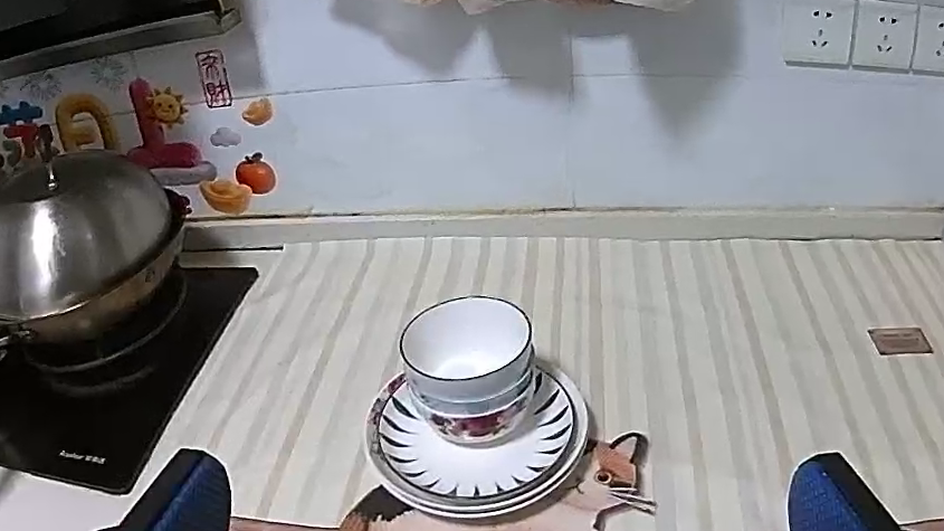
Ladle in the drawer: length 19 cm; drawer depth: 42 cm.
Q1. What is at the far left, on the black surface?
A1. It is a metal wok or pan with a shiny domed lid.

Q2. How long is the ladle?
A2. 19 cm

Q3. I want to know how far the bowls at <466, 367> is from the camera. Report lengths in metres.
A3. It's roughly 0.566 m from the lens.

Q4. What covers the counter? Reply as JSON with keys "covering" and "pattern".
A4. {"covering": "cloth", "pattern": "stripes"}

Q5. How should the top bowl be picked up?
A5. Grip it gently by the rim and lift straight up so the stack beneath doesn't tip.

Q6. how wide the bowls at <466, 367> is, in metres?
A6. Just about 0.107 m.

